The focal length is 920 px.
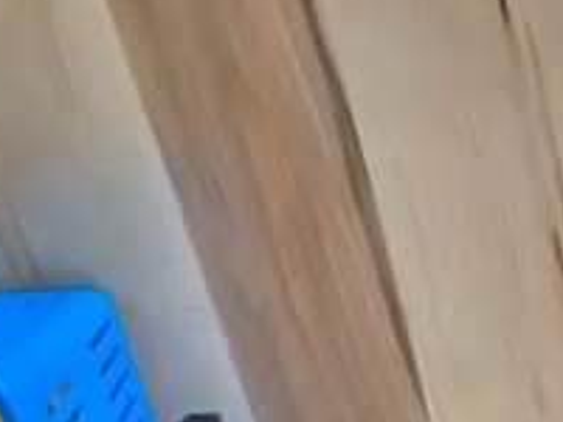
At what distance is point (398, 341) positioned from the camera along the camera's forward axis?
0.655ft

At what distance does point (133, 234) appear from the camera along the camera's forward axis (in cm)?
21.0

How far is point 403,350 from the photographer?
200mm

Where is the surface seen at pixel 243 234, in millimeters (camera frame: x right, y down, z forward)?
(-8, 6, 201)

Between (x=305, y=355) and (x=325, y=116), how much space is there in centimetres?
5.8

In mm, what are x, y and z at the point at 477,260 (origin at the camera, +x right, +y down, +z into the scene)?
(39, 10, 185)

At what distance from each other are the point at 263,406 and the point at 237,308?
2.8cm

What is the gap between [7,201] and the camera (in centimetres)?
21.8

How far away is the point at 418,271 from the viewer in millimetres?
191

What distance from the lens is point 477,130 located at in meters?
0.174

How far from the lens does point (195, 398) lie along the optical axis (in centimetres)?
22.6

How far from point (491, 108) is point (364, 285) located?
47 mm

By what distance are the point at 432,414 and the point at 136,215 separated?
0.265 ft

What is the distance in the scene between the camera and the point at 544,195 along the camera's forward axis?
0.175m

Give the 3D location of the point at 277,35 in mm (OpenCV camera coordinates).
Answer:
(-1, -33, 179)

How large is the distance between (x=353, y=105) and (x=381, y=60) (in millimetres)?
11

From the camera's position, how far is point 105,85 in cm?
19.6

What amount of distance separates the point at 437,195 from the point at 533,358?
0.041 metres
